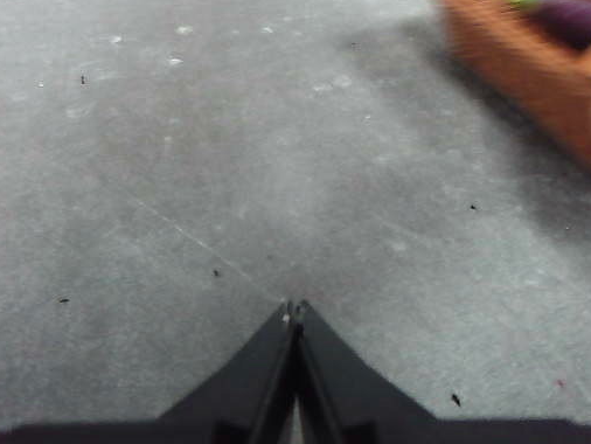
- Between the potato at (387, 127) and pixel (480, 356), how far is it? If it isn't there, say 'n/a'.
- n/a
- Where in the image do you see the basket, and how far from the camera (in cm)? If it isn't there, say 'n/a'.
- (520, 42), 32.4 centimeters
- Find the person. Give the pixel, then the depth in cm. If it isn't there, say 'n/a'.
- n/a
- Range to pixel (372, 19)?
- Approximately 52.2 centimeters
